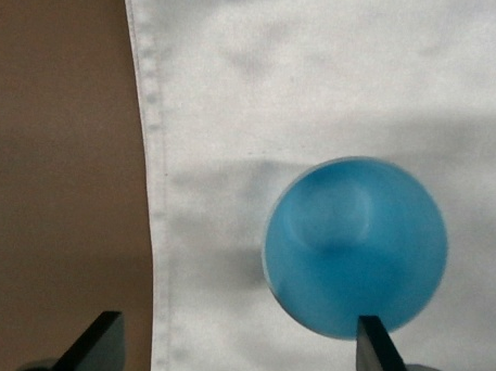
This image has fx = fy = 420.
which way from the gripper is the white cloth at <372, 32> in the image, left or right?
right

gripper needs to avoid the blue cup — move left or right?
left

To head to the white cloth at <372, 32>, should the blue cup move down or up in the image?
up

